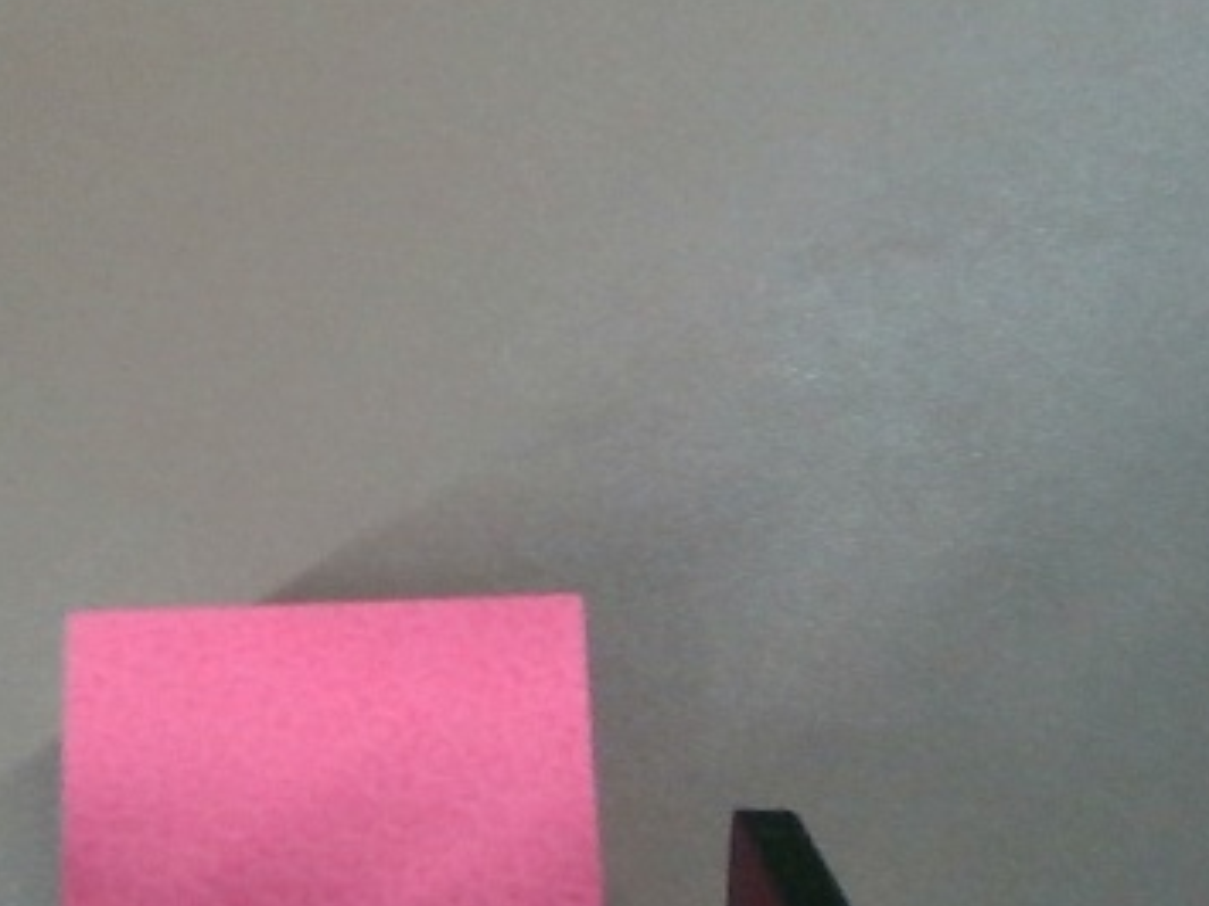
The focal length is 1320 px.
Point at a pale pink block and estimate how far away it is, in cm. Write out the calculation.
Location: (335, 890)
Opposite edges: (64, 901), (602, 884)
Size in pixels = √((602 - 64)² + (901 - 884)²) = 538 px
True size ≈ 5.6 cm
Distance from the camera = focal length × true size / size in pixels = 1320 × 5.6 / 538 = 13.7 cm
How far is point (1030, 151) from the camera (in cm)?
22.9
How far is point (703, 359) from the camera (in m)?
0.219
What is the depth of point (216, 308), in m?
0.223
